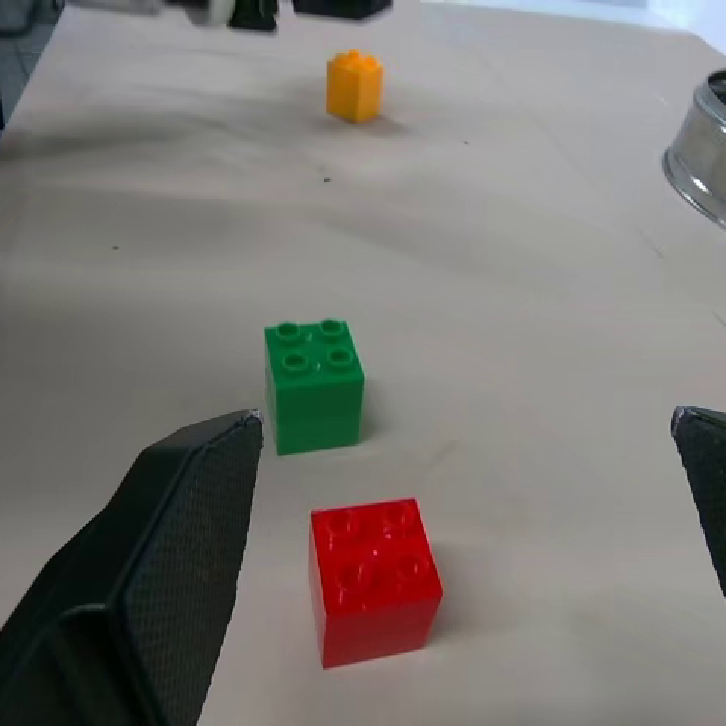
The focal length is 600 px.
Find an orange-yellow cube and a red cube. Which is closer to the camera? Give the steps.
Orange-yellow cube: pixel (353, 94), depth: about 41.8 cm
Red cube: pixel (378, 591), depth: about 15.3 cm
Comparison: 15.3 < 41.8
Closer: red cube
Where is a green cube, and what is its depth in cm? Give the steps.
Location: (314, 370)
Edge pixels: (311, 324), (320, 448)
Apparent size = sqrt((320 - 311)^2 + (448 - 324)^2) = 124 px
Real size: about 4.6 cm
Depth = focal length * real size / apparent size = 600 * 4.6 / 124 = 22.3 cm
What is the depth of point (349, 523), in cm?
16.3
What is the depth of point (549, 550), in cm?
20.7
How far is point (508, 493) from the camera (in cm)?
22.4
